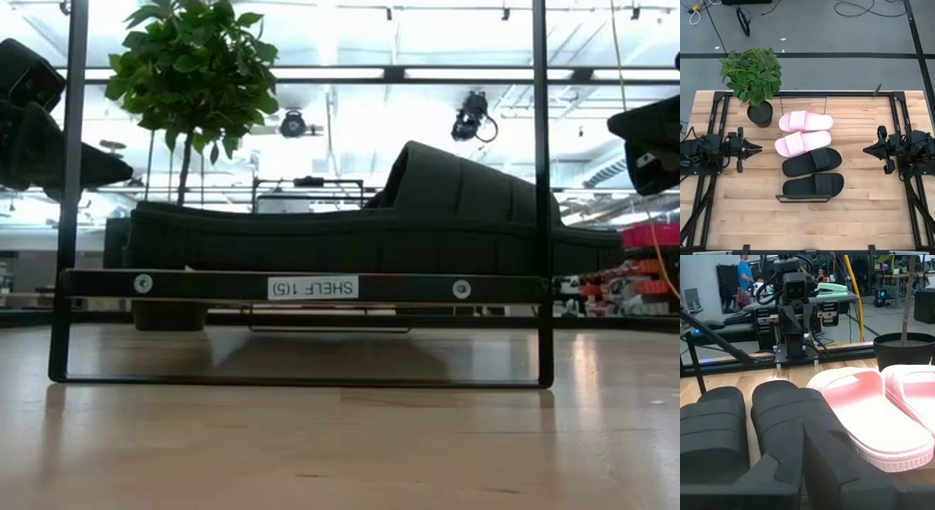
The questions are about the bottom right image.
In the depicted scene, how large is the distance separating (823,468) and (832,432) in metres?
0.204

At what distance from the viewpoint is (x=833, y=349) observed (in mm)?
829

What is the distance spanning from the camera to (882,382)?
37.9 centimetres

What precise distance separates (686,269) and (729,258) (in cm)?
80.6

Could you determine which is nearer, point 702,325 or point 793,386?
point 793,386

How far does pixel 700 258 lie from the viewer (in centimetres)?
450.0

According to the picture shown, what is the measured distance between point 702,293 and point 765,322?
4.811 meters

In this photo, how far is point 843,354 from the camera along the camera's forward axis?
78.6cm

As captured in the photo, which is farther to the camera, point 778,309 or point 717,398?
point 778,309

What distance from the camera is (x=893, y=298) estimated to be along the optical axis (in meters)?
5.255

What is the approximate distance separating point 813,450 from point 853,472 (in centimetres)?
2.1

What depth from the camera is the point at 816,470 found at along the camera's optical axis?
0.268 feet

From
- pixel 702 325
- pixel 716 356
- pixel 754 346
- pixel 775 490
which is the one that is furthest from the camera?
pixel 754 346

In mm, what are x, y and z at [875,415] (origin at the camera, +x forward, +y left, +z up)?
(327, -81, -41)

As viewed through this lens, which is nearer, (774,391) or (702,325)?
(774,391)

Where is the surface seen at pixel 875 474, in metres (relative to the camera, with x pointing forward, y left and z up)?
(0.064, -0.016, -0.022)

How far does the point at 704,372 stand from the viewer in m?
0.764

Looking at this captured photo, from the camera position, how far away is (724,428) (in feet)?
0.901

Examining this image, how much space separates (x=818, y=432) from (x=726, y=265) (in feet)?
17.184

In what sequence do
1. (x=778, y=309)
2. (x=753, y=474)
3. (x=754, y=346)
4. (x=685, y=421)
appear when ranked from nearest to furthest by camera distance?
(x=753, y=474) → (x=685, y=421) → (x=778, y=309) → (x=754, y=346)

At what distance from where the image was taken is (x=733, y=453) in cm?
25.8

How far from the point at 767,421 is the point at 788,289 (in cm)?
37.2

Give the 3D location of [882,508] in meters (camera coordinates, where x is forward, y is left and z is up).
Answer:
(0.045, -0.012, -0.021)
